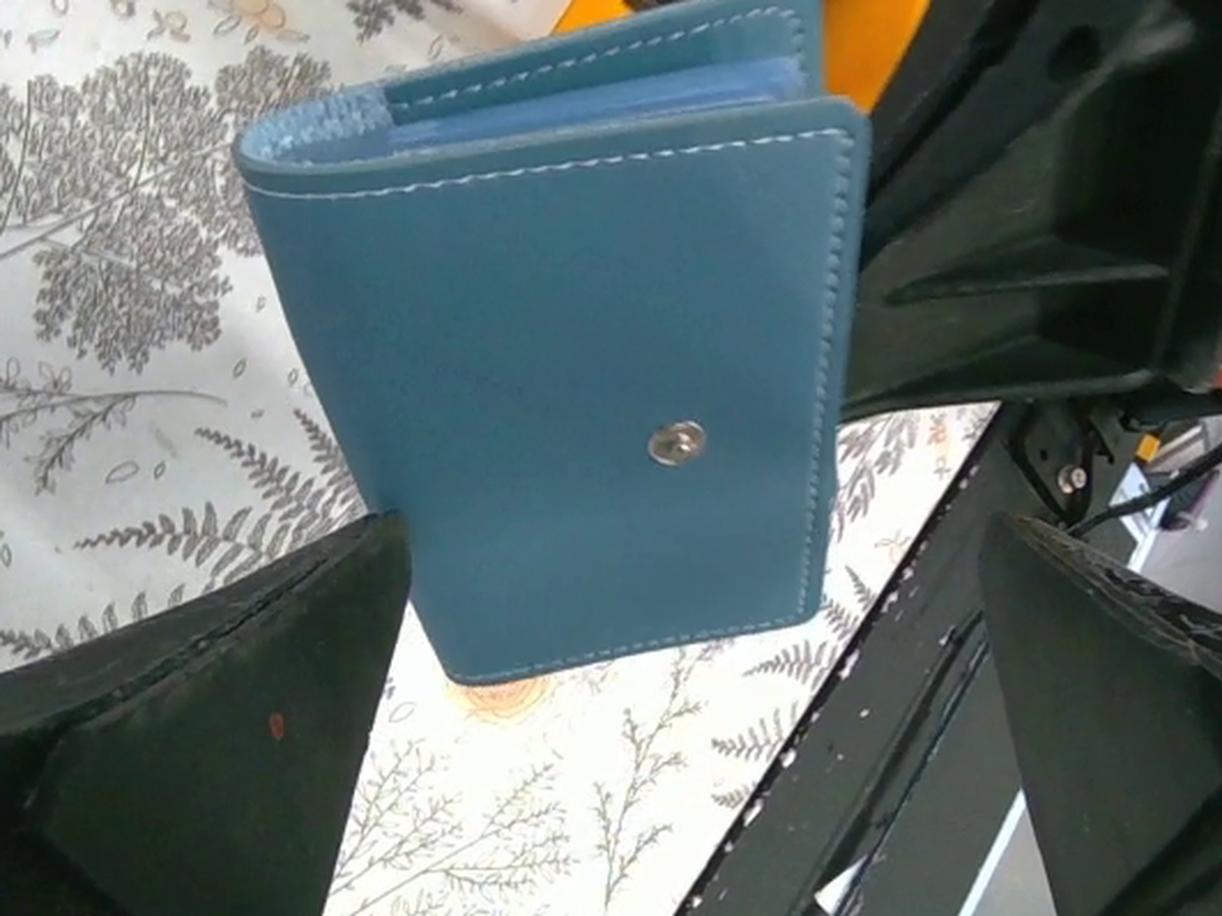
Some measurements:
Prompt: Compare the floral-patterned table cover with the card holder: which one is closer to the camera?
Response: The card holder, I think.

